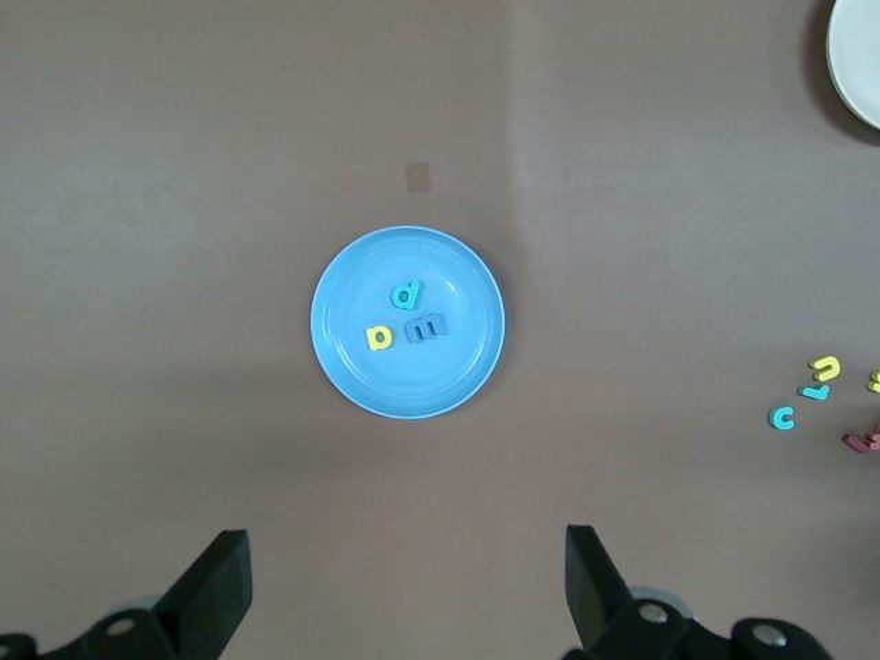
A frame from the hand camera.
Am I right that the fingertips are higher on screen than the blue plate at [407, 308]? no
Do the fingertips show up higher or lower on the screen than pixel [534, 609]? higher
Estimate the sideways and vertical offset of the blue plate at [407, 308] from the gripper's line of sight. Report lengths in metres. left: 0.028, up: 0.056
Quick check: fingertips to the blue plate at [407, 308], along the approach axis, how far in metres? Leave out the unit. 0.399
